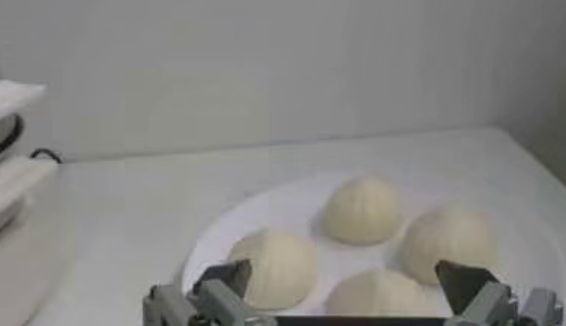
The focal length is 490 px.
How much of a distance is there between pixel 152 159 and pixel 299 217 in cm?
29.2

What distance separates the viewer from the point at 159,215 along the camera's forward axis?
57.4 cm

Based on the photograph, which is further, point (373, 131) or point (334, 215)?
point (373, 131)

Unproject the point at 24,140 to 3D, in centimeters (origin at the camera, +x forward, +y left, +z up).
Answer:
(71.8, 36.1, 3.2)

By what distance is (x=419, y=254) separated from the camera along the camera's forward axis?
0.418 meters

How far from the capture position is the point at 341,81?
68.6cm

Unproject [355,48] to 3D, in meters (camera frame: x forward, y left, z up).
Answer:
(0.667, -0.100, 0.157)

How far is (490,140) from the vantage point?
0.692 meters

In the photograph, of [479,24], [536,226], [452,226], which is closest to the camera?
[452,226]

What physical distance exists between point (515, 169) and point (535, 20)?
21.9cm

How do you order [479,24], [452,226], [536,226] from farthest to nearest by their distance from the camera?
[479,24] > [536,226] > [452,226]

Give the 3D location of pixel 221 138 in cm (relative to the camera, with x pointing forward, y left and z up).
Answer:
(71.9, 8.7, 3.5)

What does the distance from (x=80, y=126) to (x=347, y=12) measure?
40.4 cm

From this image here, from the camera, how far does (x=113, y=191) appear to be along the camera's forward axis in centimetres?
63.8

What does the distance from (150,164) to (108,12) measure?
0.207 meters

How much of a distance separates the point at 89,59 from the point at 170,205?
239 mm

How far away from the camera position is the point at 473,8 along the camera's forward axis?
2.120ft

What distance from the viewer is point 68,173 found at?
69.6 cm

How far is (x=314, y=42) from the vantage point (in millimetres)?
662

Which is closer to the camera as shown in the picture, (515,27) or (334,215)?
(334,215)

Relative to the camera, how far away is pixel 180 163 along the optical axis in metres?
0.697

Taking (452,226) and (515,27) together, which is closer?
(452,226)

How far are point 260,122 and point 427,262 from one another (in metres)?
0.366
